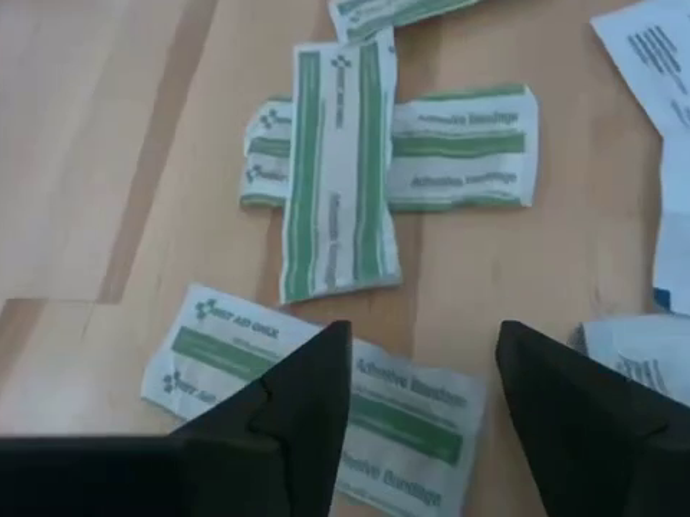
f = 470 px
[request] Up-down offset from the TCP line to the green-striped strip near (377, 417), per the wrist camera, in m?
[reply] down 0.013 m
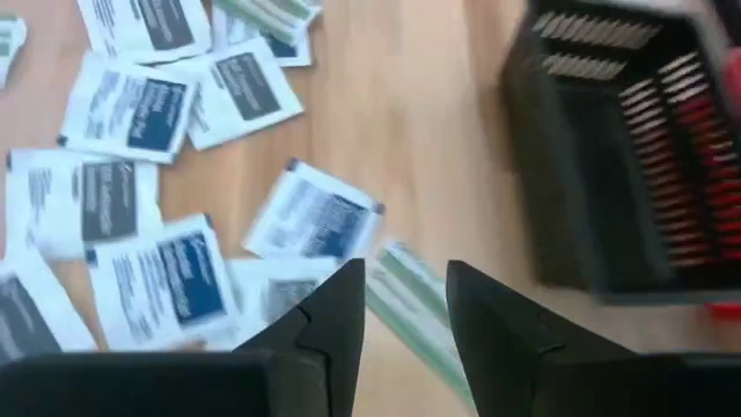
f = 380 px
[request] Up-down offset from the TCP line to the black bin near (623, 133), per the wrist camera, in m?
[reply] up 0.017 m
